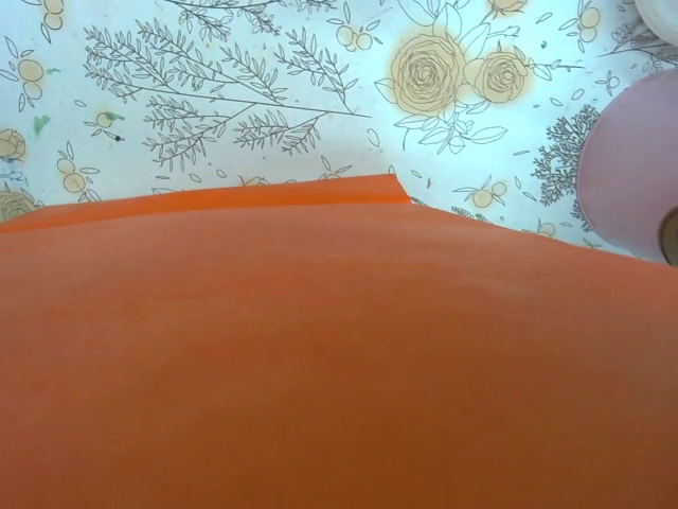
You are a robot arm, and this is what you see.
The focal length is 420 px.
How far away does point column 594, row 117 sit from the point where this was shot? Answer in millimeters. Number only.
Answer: 233
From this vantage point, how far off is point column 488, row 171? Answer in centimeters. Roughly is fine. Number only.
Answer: 24
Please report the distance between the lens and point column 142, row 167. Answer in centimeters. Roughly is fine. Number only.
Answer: 24
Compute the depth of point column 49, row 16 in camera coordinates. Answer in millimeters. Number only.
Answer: 212
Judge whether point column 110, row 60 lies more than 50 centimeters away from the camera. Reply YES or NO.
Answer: NO
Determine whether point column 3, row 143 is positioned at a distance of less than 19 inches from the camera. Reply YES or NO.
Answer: YES
